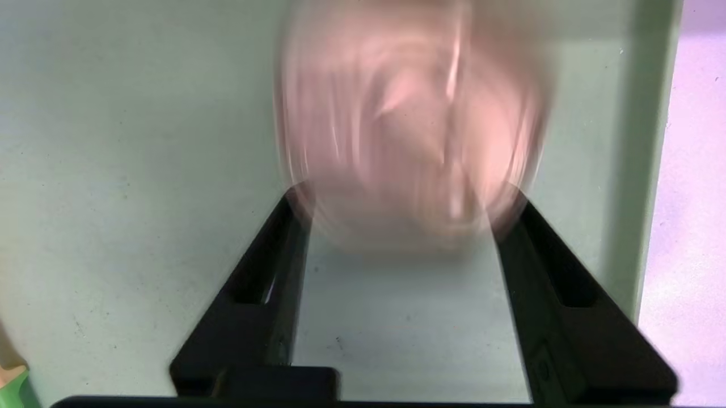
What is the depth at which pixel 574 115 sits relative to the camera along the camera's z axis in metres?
0.14

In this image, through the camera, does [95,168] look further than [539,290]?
Yes

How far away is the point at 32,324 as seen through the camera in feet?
0.52

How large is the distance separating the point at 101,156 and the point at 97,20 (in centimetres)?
5.0

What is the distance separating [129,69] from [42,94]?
3.6 cm

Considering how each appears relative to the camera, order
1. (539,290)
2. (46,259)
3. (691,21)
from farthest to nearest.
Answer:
(46,259) > (691,21) > (539,290)

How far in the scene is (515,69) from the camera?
5.18 inches

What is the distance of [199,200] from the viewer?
0.487 ft

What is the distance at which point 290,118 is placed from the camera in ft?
0.45

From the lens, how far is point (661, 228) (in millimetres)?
147

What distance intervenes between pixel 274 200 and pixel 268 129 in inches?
1.10

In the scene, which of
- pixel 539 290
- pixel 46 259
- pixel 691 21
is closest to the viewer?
pixel 539 290

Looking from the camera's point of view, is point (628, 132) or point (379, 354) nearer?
point (628, 132)

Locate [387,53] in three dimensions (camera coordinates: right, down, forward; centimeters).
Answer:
(0.7, -5.4, 12.7)

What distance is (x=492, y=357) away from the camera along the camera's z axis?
0.514 feet

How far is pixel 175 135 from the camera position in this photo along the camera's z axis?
14.4 cm

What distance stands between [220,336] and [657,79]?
0.16 metres

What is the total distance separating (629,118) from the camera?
133 millimetres

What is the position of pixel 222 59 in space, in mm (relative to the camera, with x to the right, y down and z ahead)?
(-53, -56, 137)

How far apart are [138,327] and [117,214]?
0.164 feet

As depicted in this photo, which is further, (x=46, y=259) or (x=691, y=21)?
(x=46, y=259)

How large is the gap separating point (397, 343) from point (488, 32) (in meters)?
0.12

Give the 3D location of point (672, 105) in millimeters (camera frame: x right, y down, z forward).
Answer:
(117, -39, 139)
